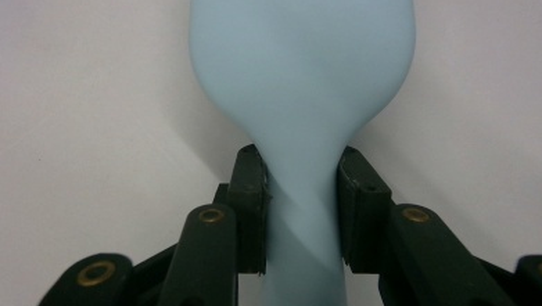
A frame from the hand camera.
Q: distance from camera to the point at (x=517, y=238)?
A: ~11.2 centimetres
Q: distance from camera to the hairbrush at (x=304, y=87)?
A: ~7.0 centimetres
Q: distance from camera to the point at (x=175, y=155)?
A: ~12.3 centimetres
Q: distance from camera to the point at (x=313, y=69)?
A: ~6.9 centimetres
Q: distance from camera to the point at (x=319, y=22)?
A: ~6.8 centimetres
